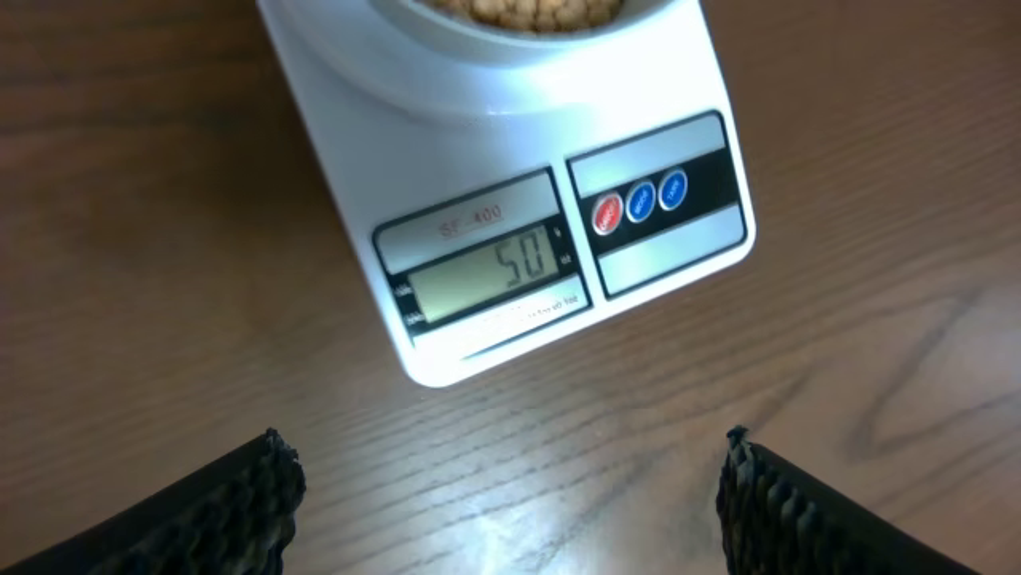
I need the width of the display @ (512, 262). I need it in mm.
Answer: Just about 18 millimeters.
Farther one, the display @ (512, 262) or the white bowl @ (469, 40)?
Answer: The display.
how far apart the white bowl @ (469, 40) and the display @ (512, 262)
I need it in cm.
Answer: It's about 8.0 centimeters.
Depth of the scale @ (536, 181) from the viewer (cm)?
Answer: 18.5 centimeters, roughly.
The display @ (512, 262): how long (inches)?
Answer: It measures roughly 2.0 inches.
